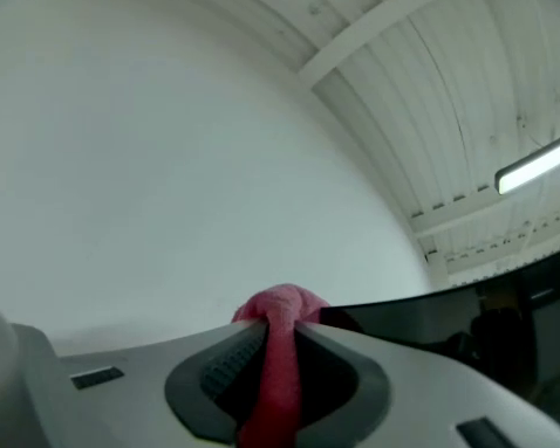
### What's the camera's distance to the pink cloth at (277, 311)?
About 100 mm

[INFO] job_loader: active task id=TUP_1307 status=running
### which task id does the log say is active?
TUP_1307

### distance from camera to the spot at (281, 310)?
About 101 mm

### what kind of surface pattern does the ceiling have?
It has long parallel ridges, like corrugated panels, crossed by beams.

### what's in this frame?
A wrist camera looks up past a gripper holding a pinkish-red cloth, with a plain white wall, a dark glossy panel and a white ribbed ceiling behind it.

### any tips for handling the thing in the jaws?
Keep a firm grip, it's soft and floppy.

### Of the spot at (272, 307) and the spot at (409, 158), which one is farther from the camera?
The spot at (409, 158)

